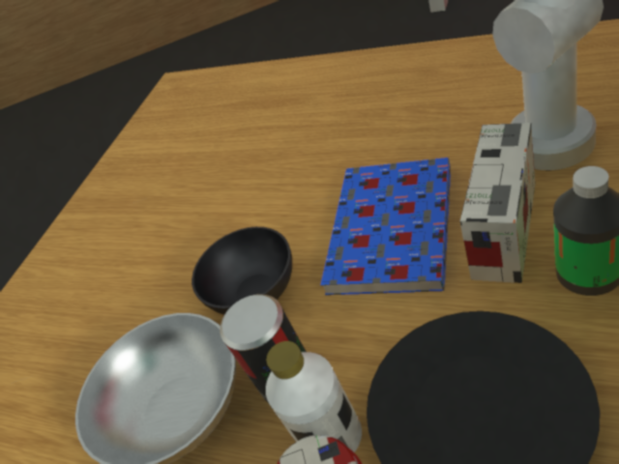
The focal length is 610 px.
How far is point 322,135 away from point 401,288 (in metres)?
0.36

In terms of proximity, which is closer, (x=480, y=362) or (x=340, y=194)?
(x=480, y=362)

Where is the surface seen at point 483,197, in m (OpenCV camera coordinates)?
(0.184, -0.036, 0.645)

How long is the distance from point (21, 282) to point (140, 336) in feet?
1.11

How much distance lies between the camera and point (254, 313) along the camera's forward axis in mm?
599

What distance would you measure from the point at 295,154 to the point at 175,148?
0.829 feet

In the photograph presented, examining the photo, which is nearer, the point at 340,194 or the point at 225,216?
the point at 340,194

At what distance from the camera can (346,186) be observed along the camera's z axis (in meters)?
0.85

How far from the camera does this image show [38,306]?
2.964 feet

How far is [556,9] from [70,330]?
0.73m

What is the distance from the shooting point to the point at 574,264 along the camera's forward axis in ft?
2.02

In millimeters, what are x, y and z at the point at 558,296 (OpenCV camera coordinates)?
(266, 69, 650)

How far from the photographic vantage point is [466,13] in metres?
2.65

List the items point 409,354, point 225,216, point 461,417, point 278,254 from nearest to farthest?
point 461,417
point 409,354
point 278,254
point 225,216

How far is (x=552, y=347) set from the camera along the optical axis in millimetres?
594

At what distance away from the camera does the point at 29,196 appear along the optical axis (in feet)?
8.85

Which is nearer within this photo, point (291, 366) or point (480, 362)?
point (291, 366)

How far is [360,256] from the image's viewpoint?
749 mm

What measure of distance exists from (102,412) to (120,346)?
0.253 ft

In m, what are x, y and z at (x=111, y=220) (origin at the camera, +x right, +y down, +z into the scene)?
(-0.325, -0.018, 0.999)

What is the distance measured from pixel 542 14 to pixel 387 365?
40.4 cm

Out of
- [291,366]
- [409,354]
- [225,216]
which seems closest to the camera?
[291,366]

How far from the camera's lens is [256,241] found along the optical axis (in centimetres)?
80.6
